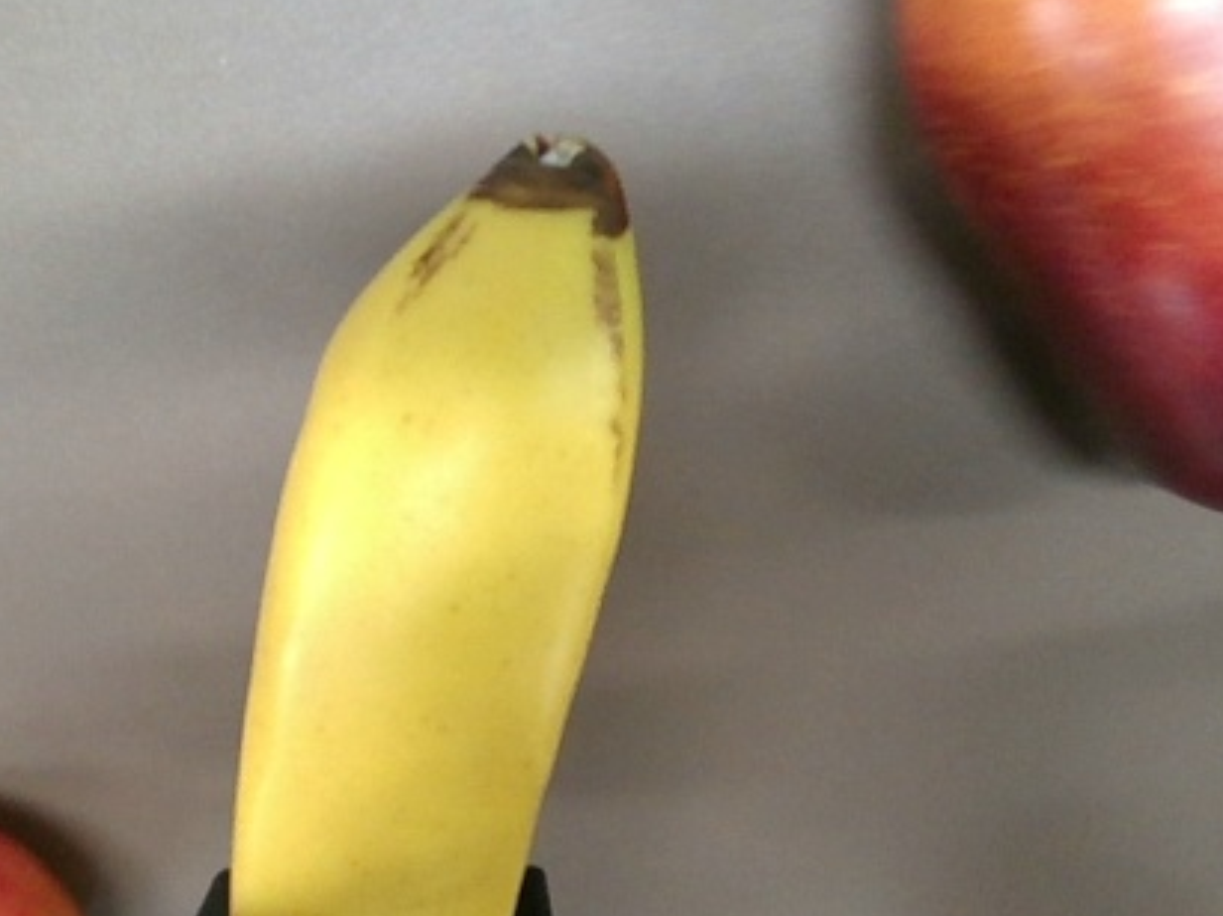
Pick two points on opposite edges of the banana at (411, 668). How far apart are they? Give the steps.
Real size ≈ 3.4 cm
Opposite edges: (257, 634), (571, 704)
Size in the image = √((571 − 257)² + (704 − 634)²) = 322 px
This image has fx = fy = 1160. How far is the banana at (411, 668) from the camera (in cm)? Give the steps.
Depth = focal length × real size ÷ size in the image = 1160 × 3.4 ÷ 322 = 12.2 cm
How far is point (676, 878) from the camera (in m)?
0.244
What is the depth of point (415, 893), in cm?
12.4
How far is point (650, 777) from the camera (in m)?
0.236
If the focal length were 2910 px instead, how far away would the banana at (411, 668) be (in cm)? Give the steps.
Depth = focal length × real size ÷ size in the image = 2910 × 3.4 ÷ 322 = 30.7 cm
